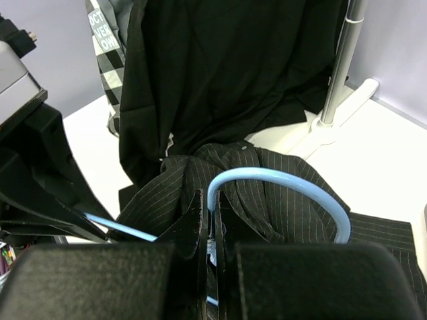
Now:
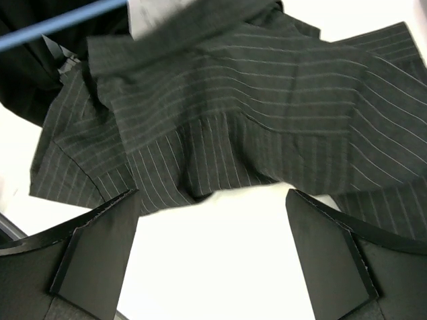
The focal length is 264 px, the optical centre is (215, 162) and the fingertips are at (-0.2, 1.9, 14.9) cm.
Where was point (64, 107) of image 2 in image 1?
[160, 184]
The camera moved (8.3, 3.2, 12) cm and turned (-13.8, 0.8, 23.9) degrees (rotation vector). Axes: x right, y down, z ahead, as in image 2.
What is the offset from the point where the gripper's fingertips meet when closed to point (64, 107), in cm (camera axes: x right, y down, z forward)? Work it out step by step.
Same point in image 1: (160, 184)
Lens distortion: small
Corrected for the turn = (160, 184) rotated by (13.8, -0.8, -23.9) degrees = (157, 143)
Shift in x = 157 - 64 = 93 px
Pixels from centre = 157 - 215 = -58 px
Depth = (focal length * move right - pixels from centre * move ahead) / shift = (264 * 8.3 - (-58) * 12) / 93 = (2191.2 - (-696)) / 93 = 2887.2 / 93 = 31.0 cm
Right of the camera ≈ -17.9 cm
Down from the camera ≈ -6.6 cm
From the fingertips = (right, down, depth) - fingertips = (-17.9, -6.6, 31.0) - (-0.2, 1.9, 14.9) = (-17.7, -8.5, 16.1) cm
Between the fingers? no
